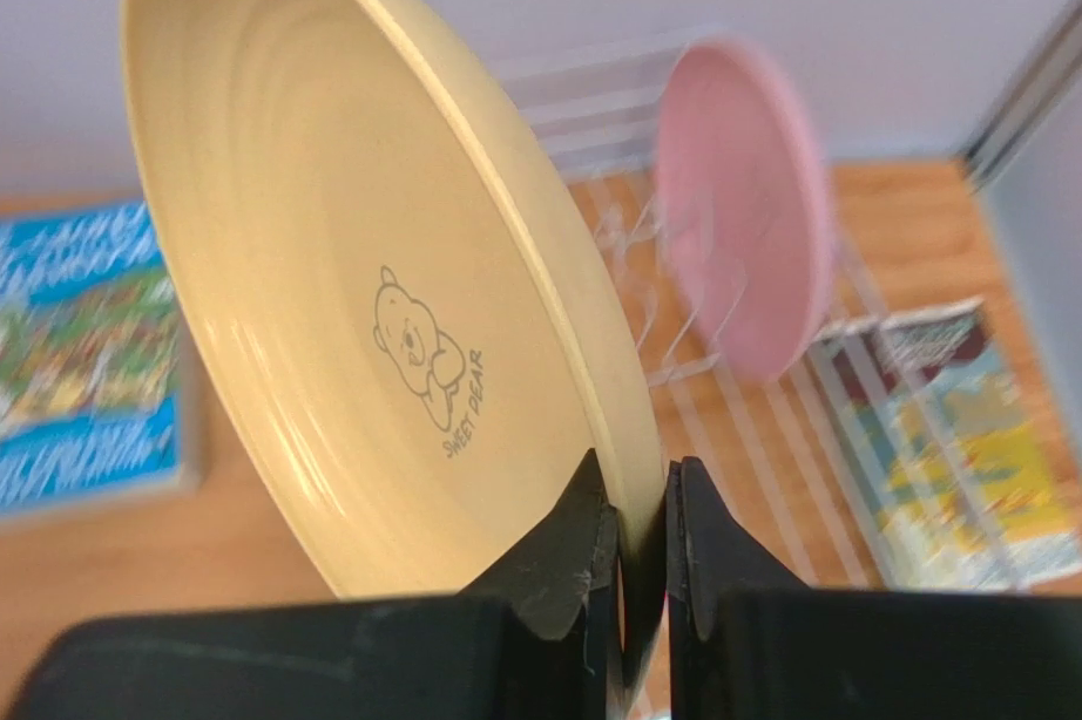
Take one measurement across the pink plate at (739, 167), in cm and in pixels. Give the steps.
True size ≈ 19.0 cm
Edges: (714, 40), (778, 375)
Size in pixels = √((778 - 714)² + (375 - 40)²) = 341 px
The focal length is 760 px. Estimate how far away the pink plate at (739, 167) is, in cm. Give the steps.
Distance from the camera = focal length × true size / size in pixels = 760 × 19.0 / 341 = 42.3 cm
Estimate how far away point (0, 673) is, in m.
0.40
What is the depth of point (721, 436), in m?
0.51
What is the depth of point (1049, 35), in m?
0.56
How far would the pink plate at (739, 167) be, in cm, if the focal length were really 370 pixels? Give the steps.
Distance from the camera = focal length × true size / size in pixels = 370 × 19.0 / 341 = 20.6 cm
